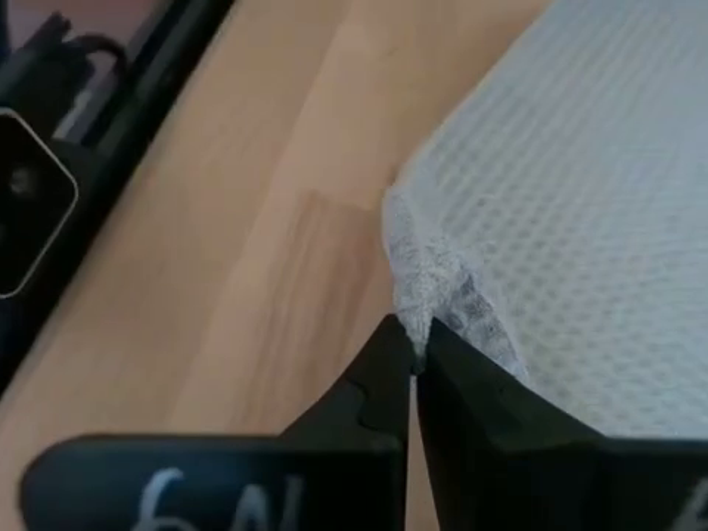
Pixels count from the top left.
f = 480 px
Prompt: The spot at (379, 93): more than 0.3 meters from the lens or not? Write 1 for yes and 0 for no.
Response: 0

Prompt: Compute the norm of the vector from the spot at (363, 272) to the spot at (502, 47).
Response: 13.6 centimeters

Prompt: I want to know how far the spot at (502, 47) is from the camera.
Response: 22.5 centimeters

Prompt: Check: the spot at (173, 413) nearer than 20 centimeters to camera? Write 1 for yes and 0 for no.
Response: 1

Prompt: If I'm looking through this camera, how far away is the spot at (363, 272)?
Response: 17.1 centimeters

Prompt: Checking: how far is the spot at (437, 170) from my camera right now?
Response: 18.4 centimeters

